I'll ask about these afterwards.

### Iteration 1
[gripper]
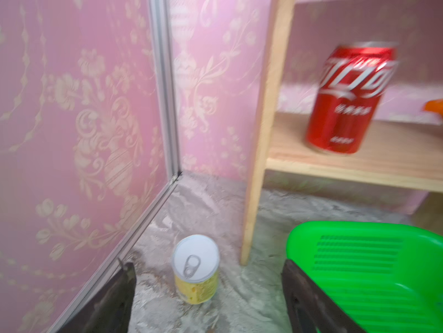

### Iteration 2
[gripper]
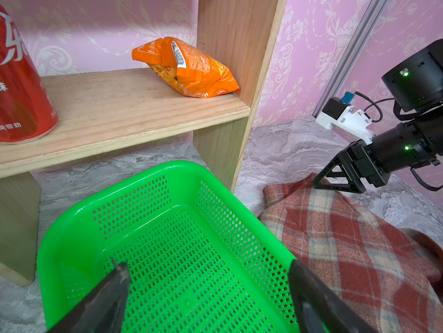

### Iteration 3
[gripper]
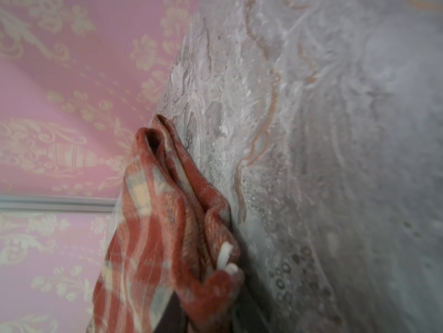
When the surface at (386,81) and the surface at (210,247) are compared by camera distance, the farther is the surface at (210,247).
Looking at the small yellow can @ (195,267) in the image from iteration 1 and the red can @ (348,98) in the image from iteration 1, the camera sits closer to the red can.
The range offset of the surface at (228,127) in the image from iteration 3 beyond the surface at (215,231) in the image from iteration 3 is 3.0 cm.
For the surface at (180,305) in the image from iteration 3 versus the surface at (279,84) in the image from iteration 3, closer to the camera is the surface at (180,305) in the image from iteration 3.
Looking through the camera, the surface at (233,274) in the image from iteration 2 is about 33.3 cm away.
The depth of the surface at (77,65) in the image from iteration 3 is 27.5 cm.
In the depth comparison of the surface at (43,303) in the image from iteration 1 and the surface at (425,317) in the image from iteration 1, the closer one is the surface at (43,303) in the image from iteration 1.
